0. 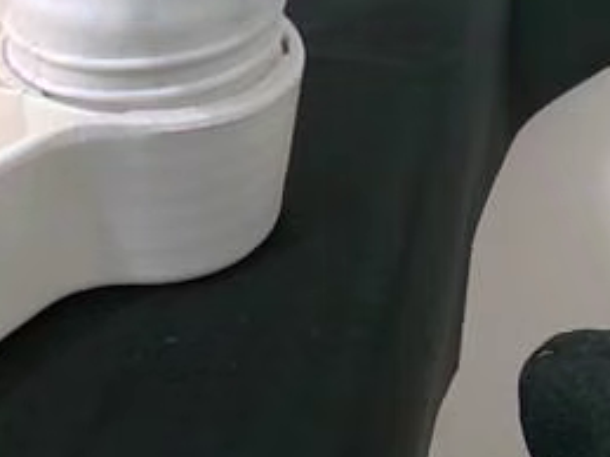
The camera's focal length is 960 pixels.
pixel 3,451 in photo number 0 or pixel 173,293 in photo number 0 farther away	Pixel 173,293 in photo number 0
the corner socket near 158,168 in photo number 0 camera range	175mm
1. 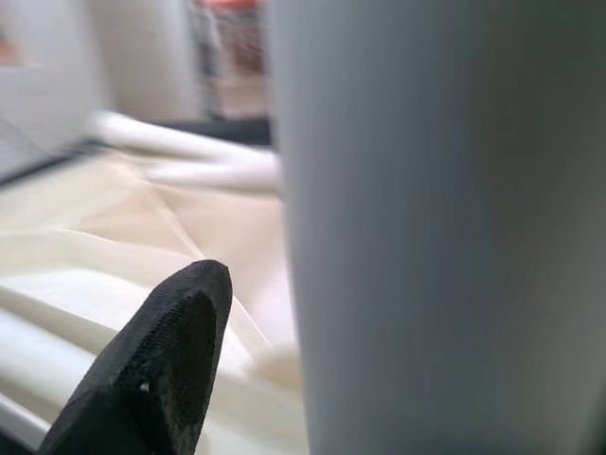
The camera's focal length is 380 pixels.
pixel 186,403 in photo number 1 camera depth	65mm
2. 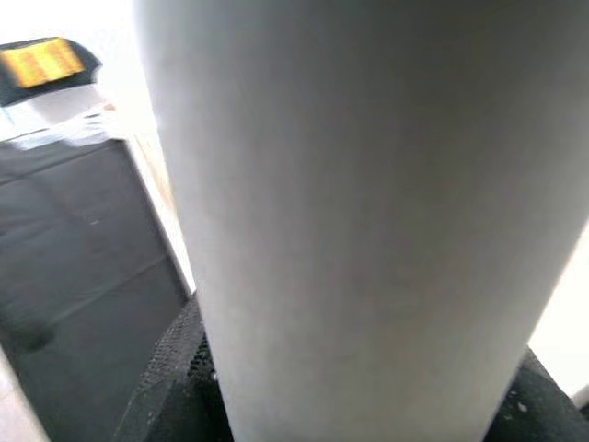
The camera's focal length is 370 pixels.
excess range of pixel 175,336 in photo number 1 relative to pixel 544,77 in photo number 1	30mm
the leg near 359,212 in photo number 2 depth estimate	43mm
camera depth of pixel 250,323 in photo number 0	195mm
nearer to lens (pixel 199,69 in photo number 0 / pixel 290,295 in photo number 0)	Pixel 199,69 in photo number 0
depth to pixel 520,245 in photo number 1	45mm
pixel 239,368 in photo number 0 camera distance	185mm
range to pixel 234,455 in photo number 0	168mm
